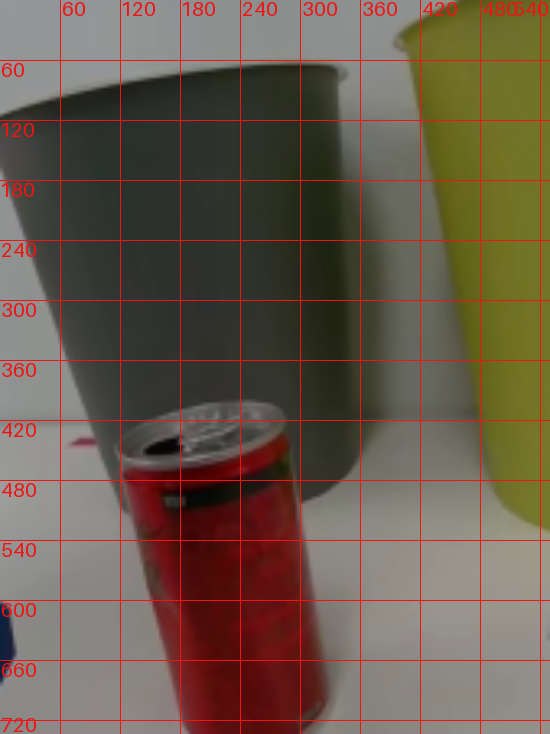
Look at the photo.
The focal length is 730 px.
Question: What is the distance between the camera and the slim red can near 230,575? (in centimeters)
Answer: 20.6

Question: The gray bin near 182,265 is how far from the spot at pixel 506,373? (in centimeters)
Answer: 16.1

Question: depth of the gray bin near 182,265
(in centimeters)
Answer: 35.7

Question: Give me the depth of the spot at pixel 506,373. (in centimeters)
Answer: 32.7

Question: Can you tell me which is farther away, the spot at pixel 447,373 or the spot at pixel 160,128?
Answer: spot at pixel 447,373

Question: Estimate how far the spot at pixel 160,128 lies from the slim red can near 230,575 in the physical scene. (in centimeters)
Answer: 21.3

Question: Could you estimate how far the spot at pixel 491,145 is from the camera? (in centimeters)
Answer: 28.7

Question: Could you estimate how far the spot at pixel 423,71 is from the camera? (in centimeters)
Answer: 31.5

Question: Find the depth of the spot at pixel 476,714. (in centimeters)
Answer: 22.8

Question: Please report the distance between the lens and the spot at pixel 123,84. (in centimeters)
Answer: 32.6

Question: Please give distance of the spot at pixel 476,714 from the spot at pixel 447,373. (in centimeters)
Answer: 30.4

